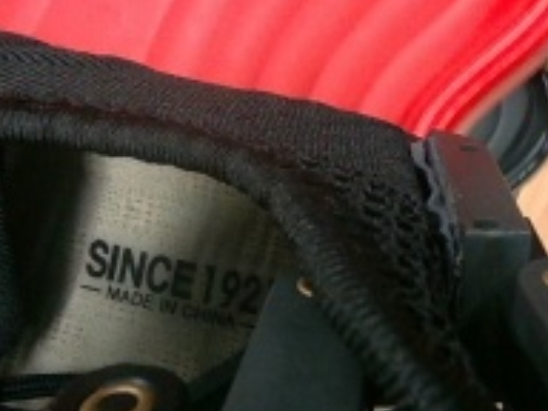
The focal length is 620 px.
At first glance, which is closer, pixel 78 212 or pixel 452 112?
pixel 78 212

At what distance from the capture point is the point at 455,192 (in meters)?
0.091

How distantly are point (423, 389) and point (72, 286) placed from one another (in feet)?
0.318

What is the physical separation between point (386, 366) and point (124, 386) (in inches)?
1.10

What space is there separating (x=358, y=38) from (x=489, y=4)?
0.053 metres

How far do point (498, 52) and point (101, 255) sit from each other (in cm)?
15.5

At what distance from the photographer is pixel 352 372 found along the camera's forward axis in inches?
2.62

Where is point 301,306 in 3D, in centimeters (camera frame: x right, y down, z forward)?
(0.4, 1.3, 7.8)

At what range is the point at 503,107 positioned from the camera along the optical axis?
1.321 feet

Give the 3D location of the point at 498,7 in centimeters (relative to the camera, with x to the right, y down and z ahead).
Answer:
(8.4, -7.5, 22.2)

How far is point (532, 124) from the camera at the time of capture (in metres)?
0.402

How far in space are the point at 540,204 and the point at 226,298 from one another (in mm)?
426

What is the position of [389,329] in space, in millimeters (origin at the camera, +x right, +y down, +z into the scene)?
(13, 14, 68)

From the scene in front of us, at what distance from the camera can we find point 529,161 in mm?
397

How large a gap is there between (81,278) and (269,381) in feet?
0.279

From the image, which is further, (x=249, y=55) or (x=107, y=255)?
(x=249, y=55)

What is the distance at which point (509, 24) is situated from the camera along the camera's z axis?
8.45 inches

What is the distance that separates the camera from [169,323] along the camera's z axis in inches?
5.39

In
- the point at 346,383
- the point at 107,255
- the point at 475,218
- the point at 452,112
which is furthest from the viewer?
the point at 452,112

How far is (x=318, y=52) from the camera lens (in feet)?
0.726

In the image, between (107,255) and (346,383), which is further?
(107,255)

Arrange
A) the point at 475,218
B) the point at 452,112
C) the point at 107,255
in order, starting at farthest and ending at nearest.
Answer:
the point at 452,112 → the point at 107,255 → the point at 475,218

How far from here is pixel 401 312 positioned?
0.230ft
